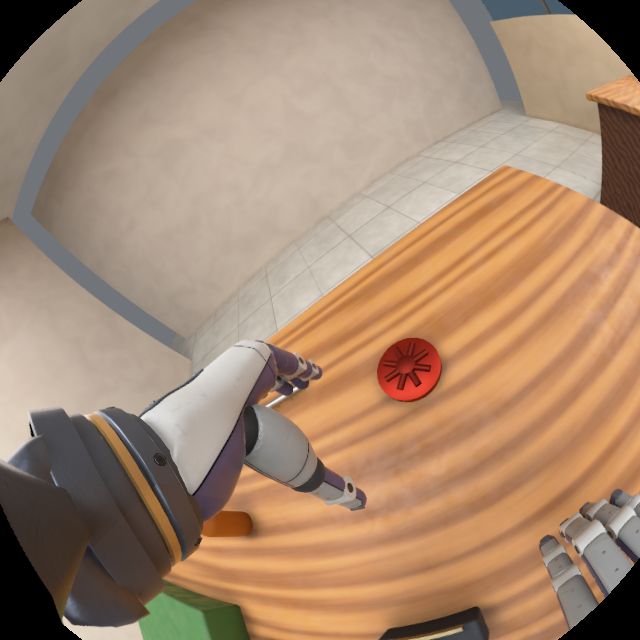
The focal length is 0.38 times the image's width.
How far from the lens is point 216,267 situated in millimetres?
2777

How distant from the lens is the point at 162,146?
1675 millimetres

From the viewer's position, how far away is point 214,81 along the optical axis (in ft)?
4.576

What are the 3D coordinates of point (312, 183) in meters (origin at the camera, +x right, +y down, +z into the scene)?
(-0.086, -1.565, 2.451)

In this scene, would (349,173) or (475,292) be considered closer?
(475,292)

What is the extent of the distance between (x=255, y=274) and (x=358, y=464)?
2959 millimetres

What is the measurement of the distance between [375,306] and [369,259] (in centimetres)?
150.7

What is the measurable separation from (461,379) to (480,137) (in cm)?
338.6

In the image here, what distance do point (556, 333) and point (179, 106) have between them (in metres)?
3.083

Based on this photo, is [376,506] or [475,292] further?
[475,292]

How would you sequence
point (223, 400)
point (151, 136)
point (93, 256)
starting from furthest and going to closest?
point (93, 256) > point (151, 136) > point (223, 400)

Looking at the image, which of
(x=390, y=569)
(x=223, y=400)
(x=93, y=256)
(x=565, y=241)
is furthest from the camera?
(x=93, y=256)

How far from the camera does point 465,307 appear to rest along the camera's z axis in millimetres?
320

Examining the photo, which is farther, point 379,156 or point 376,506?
point 379,156

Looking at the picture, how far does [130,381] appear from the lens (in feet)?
5.893

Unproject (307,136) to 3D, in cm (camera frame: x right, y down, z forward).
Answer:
(-13.6, -199.3, 207.8)

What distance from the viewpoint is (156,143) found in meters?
1.626

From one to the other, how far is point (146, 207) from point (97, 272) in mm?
1213

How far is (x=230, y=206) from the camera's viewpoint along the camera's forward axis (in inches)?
93.20

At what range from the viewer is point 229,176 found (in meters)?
2.149

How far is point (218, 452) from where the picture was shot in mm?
65

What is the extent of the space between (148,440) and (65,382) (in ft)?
7.802

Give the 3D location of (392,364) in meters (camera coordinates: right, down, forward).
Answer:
(0.102, 0.063, 0.324)
